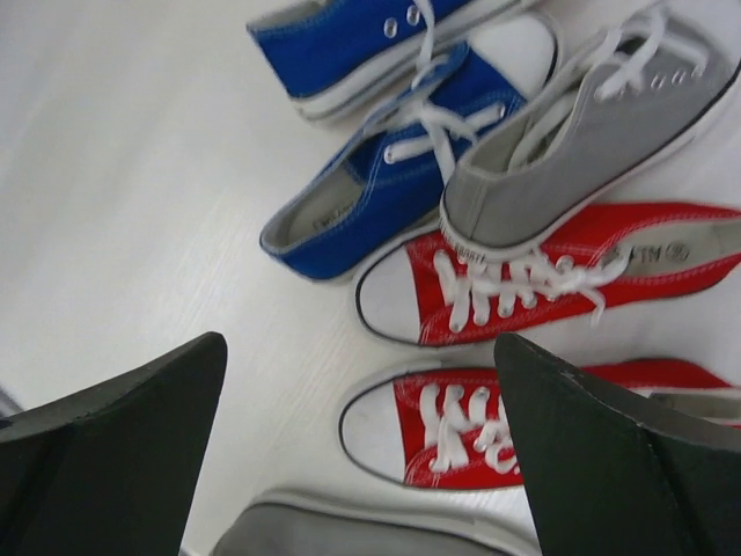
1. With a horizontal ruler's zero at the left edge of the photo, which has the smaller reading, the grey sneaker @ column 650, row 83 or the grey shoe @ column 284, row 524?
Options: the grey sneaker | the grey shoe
the grey shoe
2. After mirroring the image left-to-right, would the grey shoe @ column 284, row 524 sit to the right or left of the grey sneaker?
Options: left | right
right
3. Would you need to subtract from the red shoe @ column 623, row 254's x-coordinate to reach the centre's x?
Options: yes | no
yes
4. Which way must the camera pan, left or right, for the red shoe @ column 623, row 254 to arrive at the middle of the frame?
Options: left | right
right
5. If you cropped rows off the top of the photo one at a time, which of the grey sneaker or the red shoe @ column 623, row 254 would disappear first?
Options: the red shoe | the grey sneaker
the grey sneaker
